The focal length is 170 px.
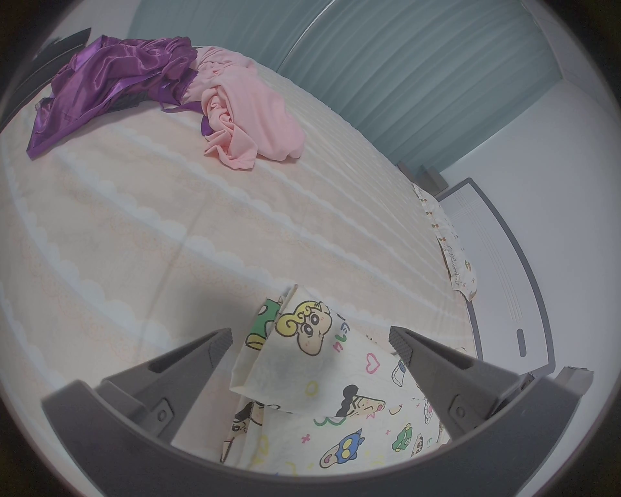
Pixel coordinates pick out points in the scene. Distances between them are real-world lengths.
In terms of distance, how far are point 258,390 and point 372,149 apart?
1.05 meters

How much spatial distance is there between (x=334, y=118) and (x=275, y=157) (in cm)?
70.4

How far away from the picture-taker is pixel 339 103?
3.204ft

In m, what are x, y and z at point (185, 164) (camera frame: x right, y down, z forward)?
(-0.137, -0.093, 0.148)

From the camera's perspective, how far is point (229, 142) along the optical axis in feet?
0.56

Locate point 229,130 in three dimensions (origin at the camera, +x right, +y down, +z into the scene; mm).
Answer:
(-94, -138, 161)

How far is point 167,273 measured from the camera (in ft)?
0.34

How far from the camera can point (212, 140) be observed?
15.9 cm

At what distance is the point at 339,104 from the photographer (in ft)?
3.23

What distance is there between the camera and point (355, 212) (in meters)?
0.31

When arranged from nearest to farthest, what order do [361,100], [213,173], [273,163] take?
[213,173] → [273,163] → [361,100]

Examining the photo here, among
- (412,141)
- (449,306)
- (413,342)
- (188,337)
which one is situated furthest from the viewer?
(412,141)

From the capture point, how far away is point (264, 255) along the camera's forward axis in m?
0.16

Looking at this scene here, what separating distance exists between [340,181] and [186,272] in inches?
12.66

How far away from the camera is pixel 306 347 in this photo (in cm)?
12.0

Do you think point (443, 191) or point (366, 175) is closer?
point (366, 175)

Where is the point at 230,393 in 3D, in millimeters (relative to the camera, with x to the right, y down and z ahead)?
(-56, 103, 89)

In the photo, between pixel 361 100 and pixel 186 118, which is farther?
pixel 361 100

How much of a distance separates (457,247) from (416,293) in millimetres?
637

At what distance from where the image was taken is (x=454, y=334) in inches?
15.70

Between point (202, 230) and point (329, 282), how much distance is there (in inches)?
5.56

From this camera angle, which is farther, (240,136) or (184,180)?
(240,136)

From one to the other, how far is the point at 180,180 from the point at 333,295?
8.10 inches
